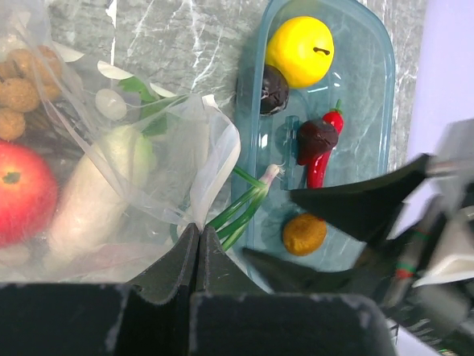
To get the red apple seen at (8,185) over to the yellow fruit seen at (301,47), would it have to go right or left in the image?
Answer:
right
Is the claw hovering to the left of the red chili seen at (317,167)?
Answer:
Yes
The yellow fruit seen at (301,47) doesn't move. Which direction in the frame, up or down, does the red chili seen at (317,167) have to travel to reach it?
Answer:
up
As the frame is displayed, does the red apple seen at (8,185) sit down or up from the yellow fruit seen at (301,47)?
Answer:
down
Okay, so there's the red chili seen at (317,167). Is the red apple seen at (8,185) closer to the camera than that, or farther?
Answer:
closer
